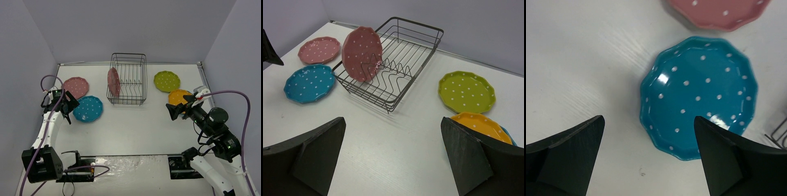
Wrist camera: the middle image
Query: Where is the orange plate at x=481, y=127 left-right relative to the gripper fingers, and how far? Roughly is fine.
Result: Right 26 cm.
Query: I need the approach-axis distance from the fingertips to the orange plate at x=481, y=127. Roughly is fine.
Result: 16 cm.
